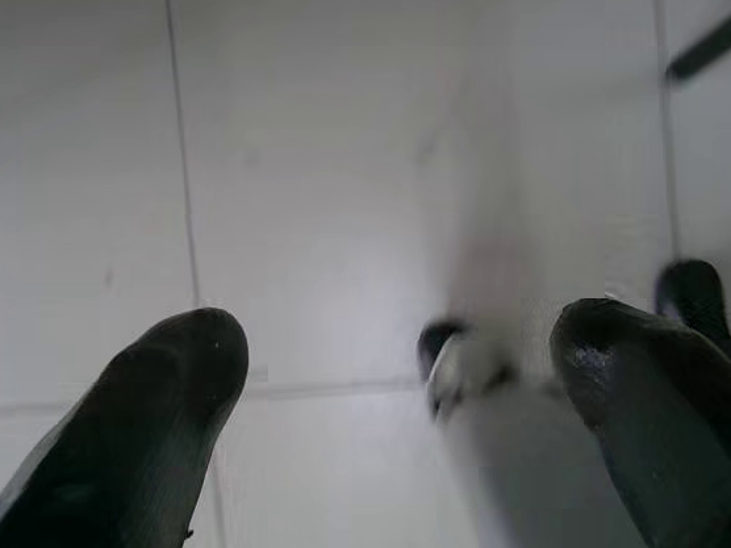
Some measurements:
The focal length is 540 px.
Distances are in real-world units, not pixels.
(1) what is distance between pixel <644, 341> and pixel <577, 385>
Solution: 1.8 cm
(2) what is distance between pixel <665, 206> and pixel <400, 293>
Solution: 31.1 cm
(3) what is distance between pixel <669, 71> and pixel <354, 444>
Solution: 54.4 cm
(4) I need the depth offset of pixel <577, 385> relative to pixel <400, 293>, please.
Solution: -51.6 cm
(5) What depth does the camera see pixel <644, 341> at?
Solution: 7.8 cm
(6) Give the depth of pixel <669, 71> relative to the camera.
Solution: 58.6 cm
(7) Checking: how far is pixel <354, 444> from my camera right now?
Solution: 62.0 cm
